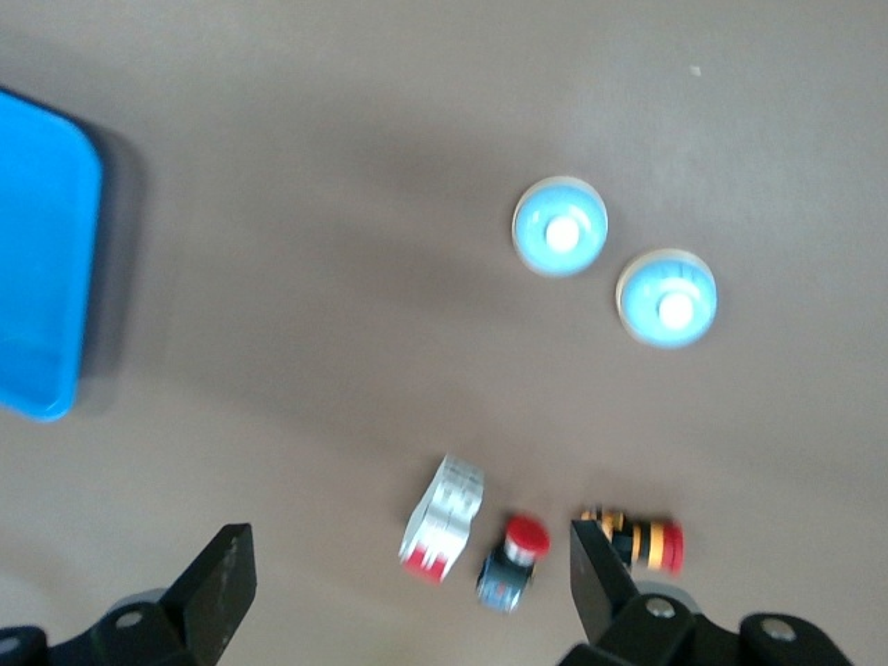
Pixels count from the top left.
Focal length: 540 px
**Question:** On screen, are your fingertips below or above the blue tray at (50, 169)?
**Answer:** below

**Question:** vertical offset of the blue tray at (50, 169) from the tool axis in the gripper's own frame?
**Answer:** up by 16.0 centimetres

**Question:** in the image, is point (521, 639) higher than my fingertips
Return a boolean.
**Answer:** false

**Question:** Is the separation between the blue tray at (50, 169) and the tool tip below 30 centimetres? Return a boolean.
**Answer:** false

